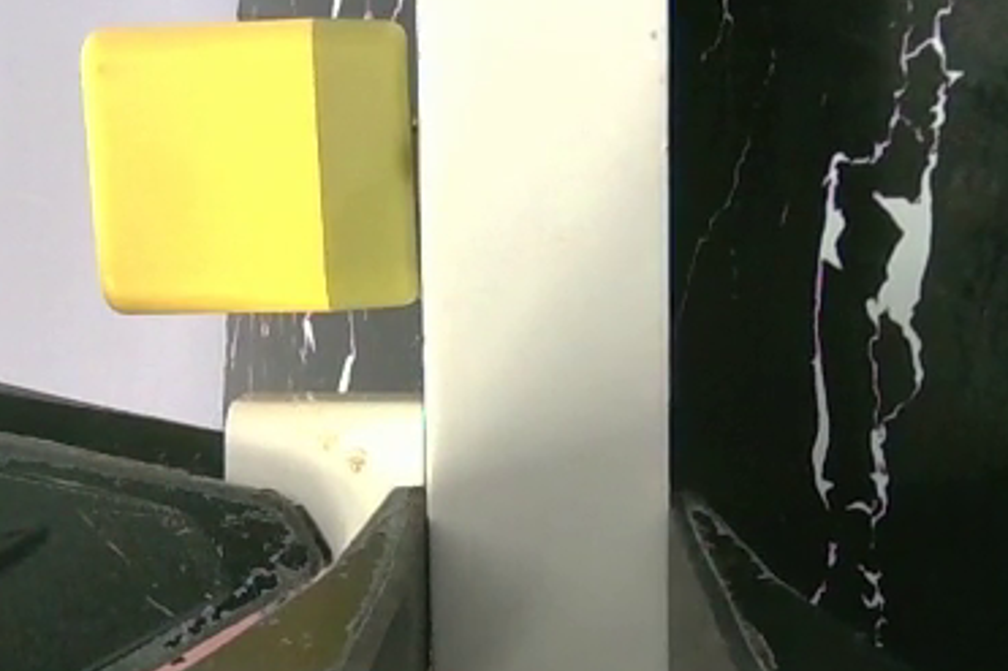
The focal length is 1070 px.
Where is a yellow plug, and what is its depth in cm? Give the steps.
Position in the image: (245, 145)
Edges: (242, 22), (257, 309)
Size in pixels = √((257 − 242)² + (309 − 22)²) = 287 px
True size ≈ 4.0 cm
Depth = focal length × true size / size in pixels = 1070 × 4.0 / 287 = 14.9 cm
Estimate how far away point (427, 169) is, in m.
0.13
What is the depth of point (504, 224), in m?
0.13
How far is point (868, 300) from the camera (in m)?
0.13
